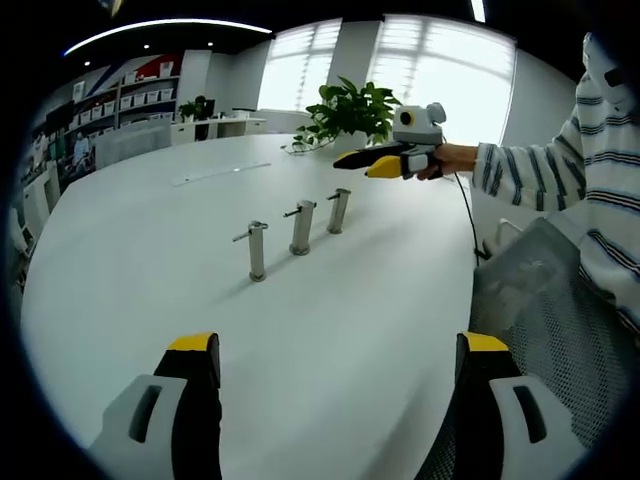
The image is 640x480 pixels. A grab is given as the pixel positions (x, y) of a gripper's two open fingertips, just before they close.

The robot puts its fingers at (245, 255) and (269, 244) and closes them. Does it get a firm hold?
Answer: No

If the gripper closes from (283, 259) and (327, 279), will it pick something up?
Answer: No

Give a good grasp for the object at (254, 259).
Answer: [[239, 241], [267, 266]]

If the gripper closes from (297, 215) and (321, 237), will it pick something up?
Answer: Yes

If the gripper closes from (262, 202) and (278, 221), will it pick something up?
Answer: No

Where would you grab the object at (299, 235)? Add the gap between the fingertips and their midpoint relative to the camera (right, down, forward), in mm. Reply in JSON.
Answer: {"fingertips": [[279, 222], [320, 236]], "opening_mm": 53, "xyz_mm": [-40, -18, 243]}

